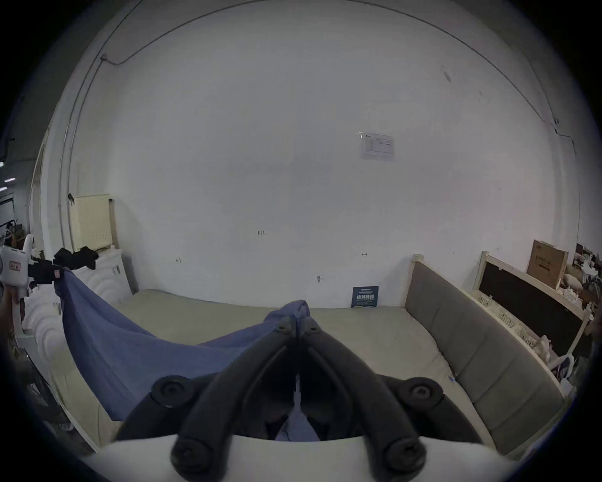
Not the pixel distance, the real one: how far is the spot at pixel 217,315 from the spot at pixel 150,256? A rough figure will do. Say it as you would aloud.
Seven hundred sixty-three millimetres

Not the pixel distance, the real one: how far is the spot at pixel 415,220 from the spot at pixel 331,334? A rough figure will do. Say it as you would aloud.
Eight hundred twenty-one millimetres

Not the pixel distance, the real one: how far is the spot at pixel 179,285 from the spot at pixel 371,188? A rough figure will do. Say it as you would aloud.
One thousand four hundred forty-one millimetres

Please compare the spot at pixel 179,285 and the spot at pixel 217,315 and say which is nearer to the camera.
The spot at pixel 217,315

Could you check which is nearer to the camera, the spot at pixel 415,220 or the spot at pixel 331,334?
The spot at pixel 331,334

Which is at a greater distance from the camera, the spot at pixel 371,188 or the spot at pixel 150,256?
The spot at pixel 150,256

